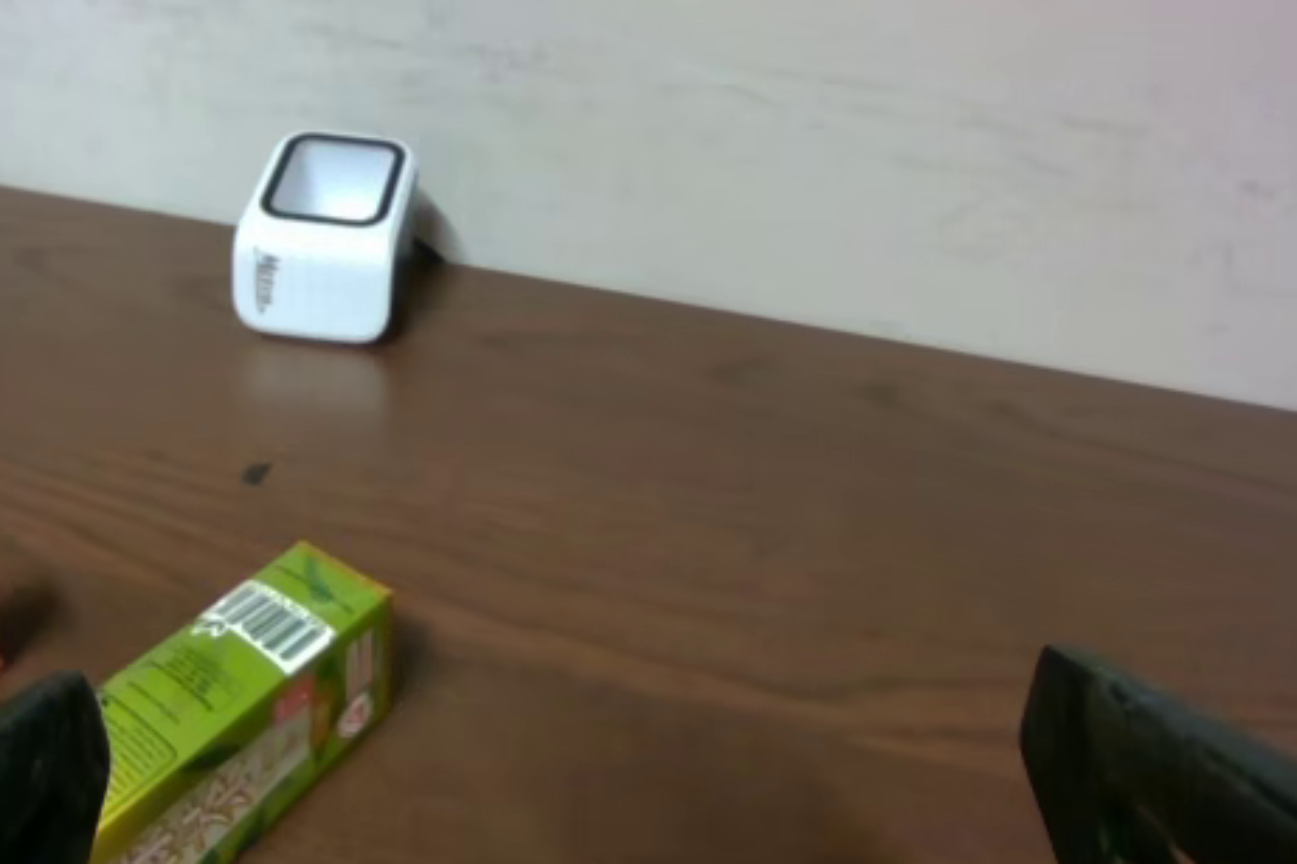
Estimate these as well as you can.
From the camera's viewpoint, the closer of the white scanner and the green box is the green box.
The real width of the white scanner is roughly 4 inches.
